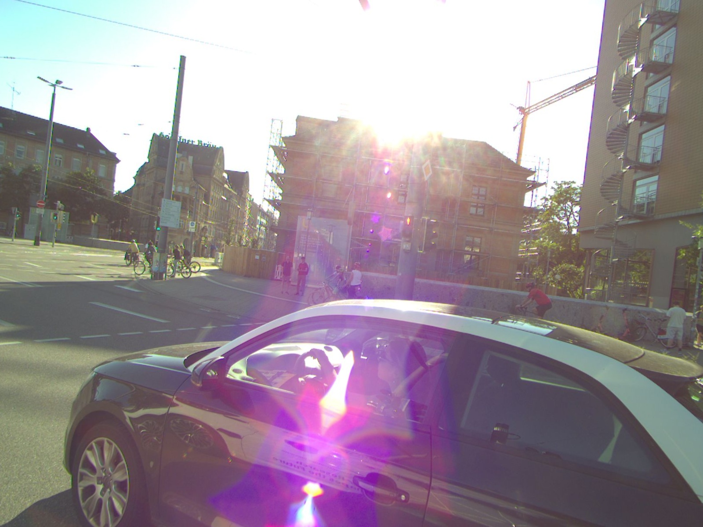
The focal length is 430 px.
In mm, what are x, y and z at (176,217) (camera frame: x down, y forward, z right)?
(-2151, 21386, -8515)

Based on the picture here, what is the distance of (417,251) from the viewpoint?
1104 cm

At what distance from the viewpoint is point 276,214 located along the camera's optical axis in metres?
34.4

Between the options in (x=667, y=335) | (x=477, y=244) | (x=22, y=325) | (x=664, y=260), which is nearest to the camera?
(x=22, y=325)

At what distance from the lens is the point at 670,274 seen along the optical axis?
97.0 ft

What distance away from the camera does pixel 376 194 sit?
34.9 metres

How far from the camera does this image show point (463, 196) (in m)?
35.7

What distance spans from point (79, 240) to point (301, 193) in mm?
44721

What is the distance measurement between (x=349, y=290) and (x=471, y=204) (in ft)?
97.6

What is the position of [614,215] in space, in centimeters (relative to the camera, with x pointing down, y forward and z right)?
(-390, 3623, 2222)

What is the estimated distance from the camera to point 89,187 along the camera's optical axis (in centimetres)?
7057

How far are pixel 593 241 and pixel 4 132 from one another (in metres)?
84.8

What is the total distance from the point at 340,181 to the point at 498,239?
13821 millimetres

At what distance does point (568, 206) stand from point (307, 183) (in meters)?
42.9

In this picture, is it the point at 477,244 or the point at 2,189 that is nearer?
the point at 477,244

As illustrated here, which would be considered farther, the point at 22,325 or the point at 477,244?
the point at 477,244

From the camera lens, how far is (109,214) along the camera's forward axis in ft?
244

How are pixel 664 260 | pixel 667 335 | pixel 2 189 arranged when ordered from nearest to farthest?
pixel 667 335 → pixel 664 260 → pixel 2 189

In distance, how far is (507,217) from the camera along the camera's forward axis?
35.8 m

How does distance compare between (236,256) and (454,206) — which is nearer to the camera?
(236,256)

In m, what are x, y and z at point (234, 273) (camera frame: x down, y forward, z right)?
(0.72, 33.05, -8.82)

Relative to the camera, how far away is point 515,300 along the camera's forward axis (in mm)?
17696

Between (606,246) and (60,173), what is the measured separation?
8310 centimetres
